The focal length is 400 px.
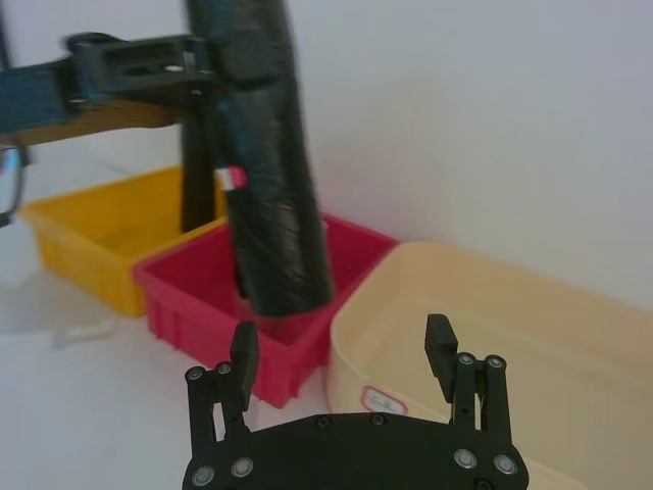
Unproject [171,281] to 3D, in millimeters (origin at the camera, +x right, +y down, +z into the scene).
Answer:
(-151, 35, 387)

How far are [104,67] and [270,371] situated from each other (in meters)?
0.229

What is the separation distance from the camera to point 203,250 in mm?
416

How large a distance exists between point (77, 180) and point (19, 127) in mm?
558

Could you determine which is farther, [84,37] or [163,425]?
[163,425]

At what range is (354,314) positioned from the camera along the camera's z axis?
364 millimetres

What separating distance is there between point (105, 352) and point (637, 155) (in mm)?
507

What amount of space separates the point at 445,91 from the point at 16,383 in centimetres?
46.9

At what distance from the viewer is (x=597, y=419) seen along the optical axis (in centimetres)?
36.1

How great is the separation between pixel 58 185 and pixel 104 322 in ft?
1.186

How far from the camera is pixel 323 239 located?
211 millimetres

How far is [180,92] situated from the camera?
0.172m

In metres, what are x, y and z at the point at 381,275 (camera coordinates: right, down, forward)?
(0.054, 0.031, 0.409)

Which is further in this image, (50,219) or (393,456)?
(50,219)

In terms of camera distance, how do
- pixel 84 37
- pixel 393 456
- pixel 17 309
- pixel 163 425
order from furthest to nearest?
pixel 17 309 > pixel 163 425 > pixel 84 37 > pixel 393 456

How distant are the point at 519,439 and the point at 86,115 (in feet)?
1.255

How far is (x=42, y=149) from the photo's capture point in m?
0.821

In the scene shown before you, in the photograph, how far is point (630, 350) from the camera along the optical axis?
0.400m

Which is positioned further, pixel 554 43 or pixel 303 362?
pixel 554 43

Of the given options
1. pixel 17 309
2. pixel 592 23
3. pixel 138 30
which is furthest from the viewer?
pixel 138 30

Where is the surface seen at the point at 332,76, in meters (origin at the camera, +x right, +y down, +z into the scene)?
(0.004, -0.198, 0.468)

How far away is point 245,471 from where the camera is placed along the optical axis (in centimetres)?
10.1

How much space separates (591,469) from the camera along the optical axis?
31.8 centimetres
